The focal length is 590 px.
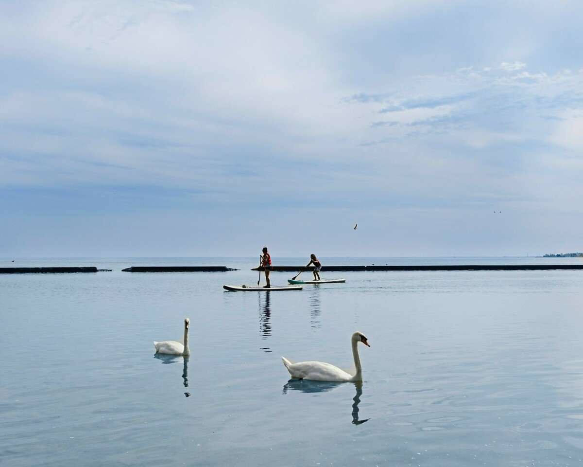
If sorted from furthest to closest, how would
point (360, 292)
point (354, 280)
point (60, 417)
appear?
point (354, 280), point (360, 292), point (60, 417)

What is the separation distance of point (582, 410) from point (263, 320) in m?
17.3

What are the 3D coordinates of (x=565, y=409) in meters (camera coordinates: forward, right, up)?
(11.64, 5.42, -3.48)

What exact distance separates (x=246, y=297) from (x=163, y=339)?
20352 millimetres

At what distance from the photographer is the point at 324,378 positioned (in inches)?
554

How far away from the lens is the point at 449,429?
405 inches

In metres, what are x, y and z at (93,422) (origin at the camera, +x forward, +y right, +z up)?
(10.74, -3.62, -3.45)

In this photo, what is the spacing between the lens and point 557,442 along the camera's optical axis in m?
9.61

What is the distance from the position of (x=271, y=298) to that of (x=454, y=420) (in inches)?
1188

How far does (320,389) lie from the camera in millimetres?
13414

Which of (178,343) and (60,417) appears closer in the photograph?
(60,417)

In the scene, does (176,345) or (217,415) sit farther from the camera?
(176,345)

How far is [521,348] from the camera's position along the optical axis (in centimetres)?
1922

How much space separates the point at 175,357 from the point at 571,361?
37.9 feet

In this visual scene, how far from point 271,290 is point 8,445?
36823mm

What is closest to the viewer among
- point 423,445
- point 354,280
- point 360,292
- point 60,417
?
point 423,445

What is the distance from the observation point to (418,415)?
11180 millimetres

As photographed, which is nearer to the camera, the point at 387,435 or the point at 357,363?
the point at 387,435

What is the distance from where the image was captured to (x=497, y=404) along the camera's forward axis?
12.0 metres

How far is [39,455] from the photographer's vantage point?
904cm

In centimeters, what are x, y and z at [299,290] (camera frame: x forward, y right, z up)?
(4819, 66, -468)

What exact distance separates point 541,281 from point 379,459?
66962 millimetres

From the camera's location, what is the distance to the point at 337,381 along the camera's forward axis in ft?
45.6
